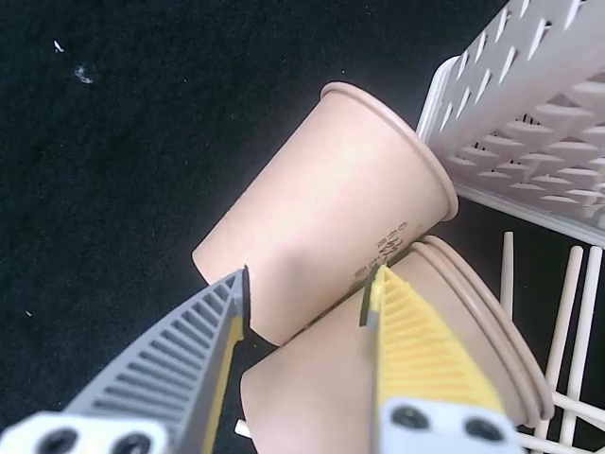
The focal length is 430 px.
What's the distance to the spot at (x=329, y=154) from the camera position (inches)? The camera is 6.1 in from the spot at (x=329, y=154).
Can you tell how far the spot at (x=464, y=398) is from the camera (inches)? Looks like 3.4 in.
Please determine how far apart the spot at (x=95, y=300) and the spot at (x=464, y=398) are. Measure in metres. Straight line: 0.170 m.
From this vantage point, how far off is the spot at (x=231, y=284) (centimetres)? 12.2 cm from the camera.
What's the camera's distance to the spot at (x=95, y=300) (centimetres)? The spot at (x=95, y=300) sits about 20.0 cm away.
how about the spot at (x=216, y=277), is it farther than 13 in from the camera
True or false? False
